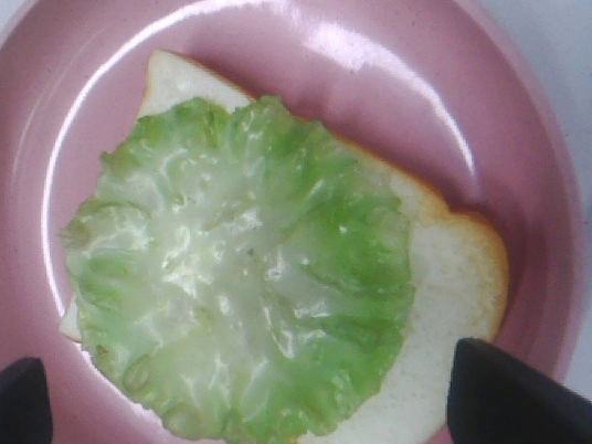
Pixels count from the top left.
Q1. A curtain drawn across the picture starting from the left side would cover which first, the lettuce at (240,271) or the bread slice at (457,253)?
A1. the lettuce

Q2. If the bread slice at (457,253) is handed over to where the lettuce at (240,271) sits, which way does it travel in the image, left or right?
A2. left

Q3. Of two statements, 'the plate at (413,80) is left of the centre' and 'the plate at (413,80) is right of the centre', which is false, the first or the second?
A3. the first

